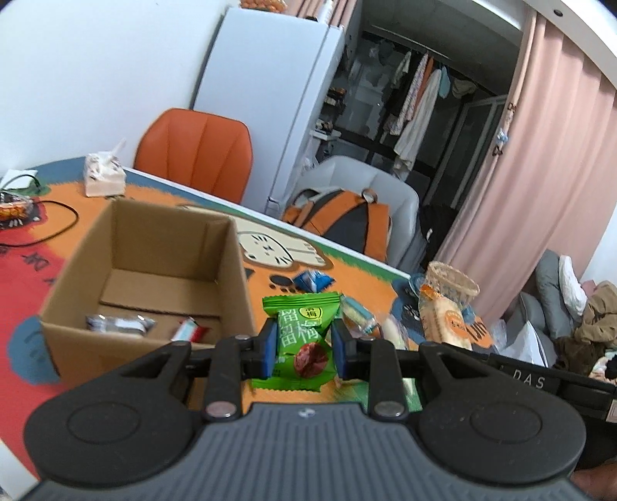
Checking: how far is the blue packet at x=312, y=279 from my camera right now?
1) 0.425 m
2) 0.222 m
1) 0.425 m
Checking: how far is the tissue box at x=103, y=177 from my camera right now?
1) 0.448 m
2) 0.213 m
1) 0.448 m
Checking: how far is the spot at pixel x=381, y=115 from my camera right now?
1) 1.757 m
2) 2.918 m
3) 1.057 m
2) 2.918 m
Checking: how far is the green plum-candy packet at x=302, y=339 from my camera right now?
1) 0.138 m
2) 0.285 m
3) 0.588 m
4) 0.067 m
1) 0.138 m
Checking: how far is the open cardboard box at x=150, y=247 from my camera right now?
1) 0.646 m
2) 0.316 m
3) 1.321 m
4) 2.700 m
2) 0.316 m
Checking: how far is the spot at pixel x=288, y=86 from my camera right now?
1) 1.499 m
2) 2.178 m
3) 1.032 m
3) 1.032 m
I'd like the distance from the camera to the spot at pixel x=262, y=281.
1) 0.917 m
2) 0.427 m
2) 0.427 m
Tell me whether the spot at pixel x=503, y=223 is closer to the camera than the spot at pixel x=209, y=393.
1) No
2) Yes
1) No
